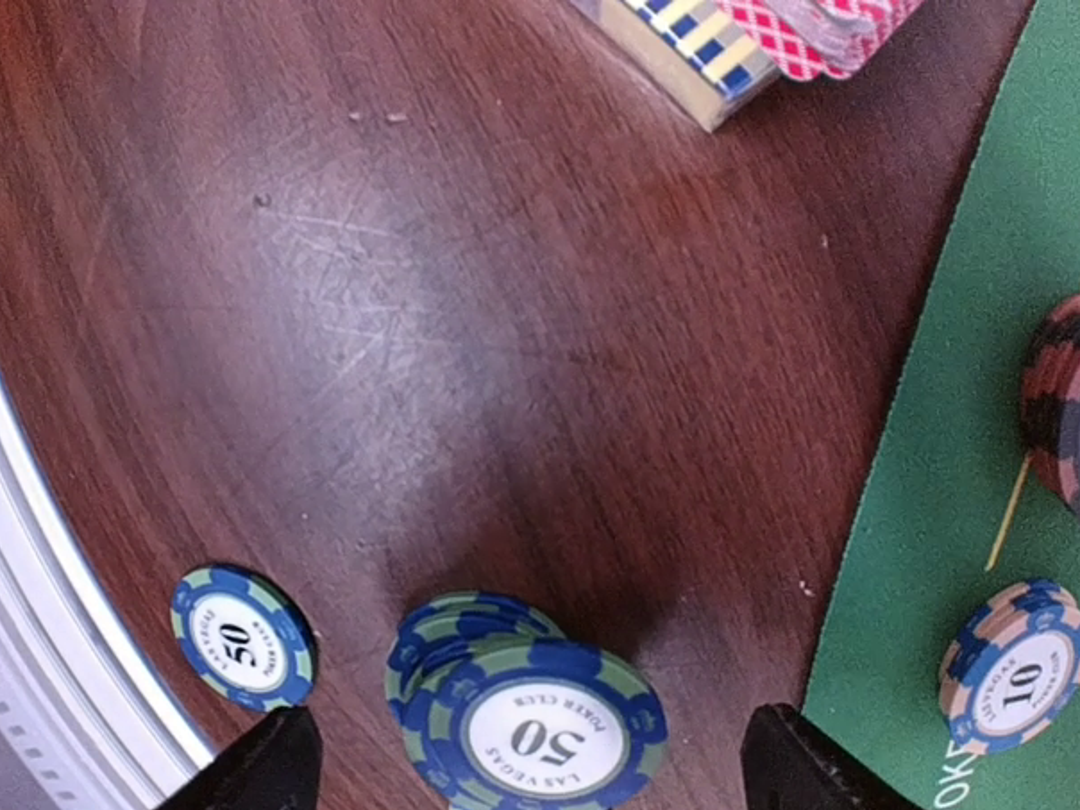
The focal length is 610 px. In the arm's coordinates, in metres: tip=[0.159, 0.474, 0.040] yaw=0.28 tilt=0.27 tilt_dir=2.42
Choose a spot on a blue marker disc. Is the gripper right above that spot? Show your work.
Blue marker disc: at (245, 635)
Going straight down, the gripper lands at: (532, 750)
Error right in the image ≈ -0.069 m
Error up in the image ≈ 0.001 m
Image right, in the arm's axes = (cos(yaw), sin(yaw)) = (cos(0.28), sin(0.28)) = (0.961, 0.276)
Image up, in the arm's axes = (-sin(yaw), cos(yaw)) = (-0.276, 0.961)
Move = error right × image right + error up × image up = -0.069 × (0.961, 0.276) + 0.001 × (-0.276, 0.961) = (-0.067, -0.018) m
New position = tip + move = (0.159, 0.474) + (-0.067, -0.018) = (0.092, 0.456) m
Length of the move = √((-0.067)² + (-0.018)²) = 0.069 m
Lined up (within 0.02 m)? 0.069 ≥ 0.02, so no
